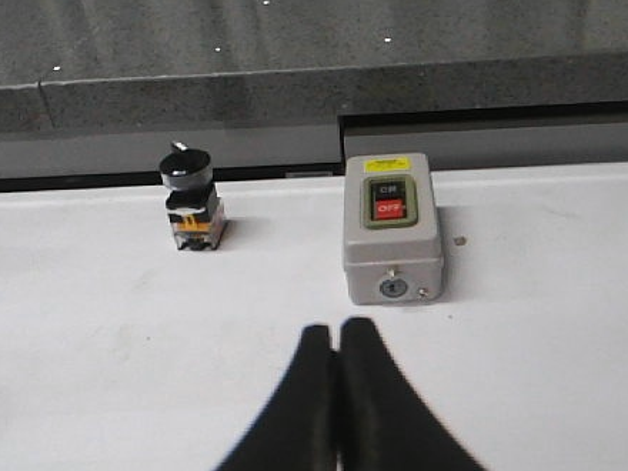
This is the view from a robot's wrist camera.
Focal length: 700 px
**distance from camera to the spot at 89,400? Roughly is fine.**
Approximately 16 inches.

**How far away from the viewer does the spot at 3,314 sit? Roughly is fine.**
Approximately 18 inches.

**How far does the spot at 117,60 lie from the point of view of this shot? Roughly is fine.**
Approximately 22 inches.

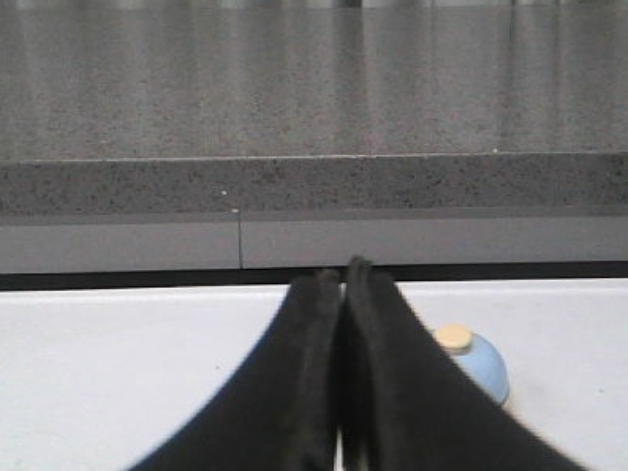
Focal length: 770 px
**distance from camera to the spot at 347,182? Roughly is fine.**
Approximately 21 inches.

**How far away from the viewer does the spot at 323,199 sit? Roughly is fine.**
Approximately 21 inches.

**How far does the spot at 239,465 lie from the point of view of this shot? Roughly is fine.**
Approximately 3 inches.

